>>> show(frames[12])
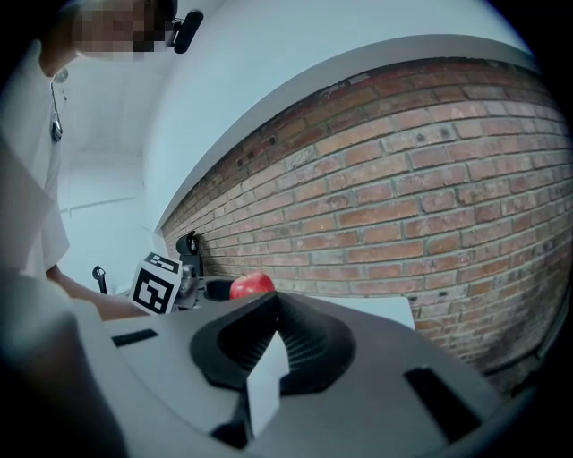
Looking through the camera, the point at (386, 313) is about 29.1cm away.
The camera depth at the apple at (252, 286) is 20.5cm.
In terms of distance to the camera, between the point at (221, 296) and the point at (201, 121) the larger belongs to the point at (201, 121).
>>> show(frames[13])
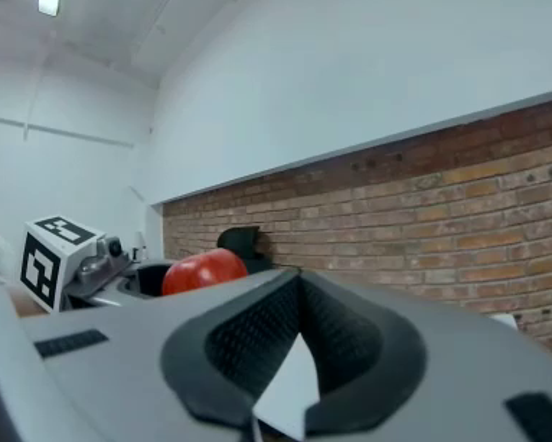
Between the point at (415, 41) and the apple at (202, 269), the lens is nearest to the apple at (202, 269).
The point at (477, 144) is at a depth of 51.0cm.
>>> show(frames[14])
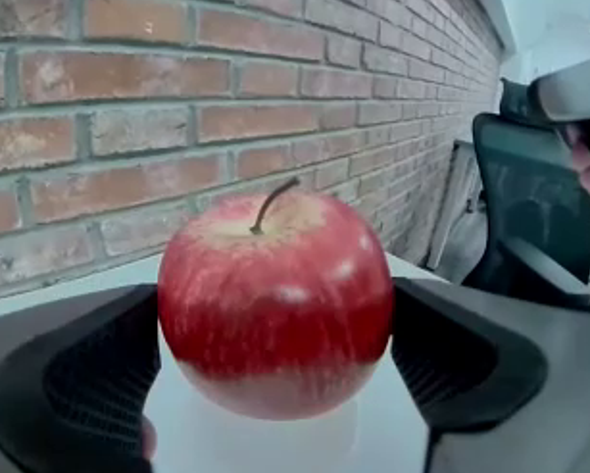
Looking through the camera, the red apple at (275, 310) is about 6.3cm away.
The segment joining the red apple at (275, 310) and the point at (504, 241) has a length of 65.5cm.
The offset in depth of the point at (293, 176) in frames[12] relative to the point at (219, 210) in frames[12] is -26.2cm.
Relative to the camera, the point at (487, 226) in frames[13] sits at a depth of 52.6cm.
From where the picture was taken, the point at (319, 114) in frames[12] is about 34.8cm away.
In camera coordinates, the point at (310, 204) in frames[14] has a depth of 8.1cm.
